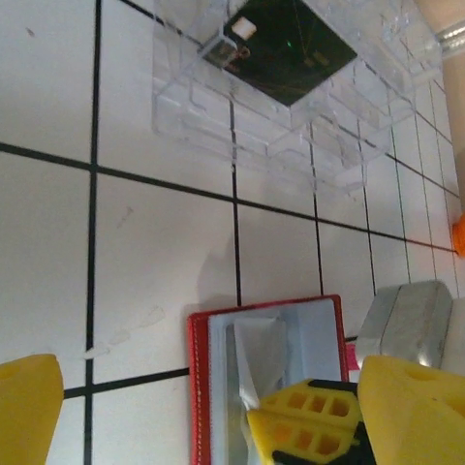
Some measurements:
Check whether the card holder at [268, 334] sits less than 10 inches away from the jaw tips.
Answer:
Yes.
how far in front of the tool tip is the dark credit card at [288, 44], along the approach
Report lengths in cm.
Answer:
16.4 centimeters.
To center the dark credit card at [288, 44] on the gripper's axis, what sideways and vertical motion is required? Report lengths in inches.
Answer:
1.7 inches right, 2.9 inches up.
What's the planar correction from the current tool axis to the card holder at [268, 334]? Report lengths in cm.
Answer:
3.8 centimeters right, 8.6 centimeters down.
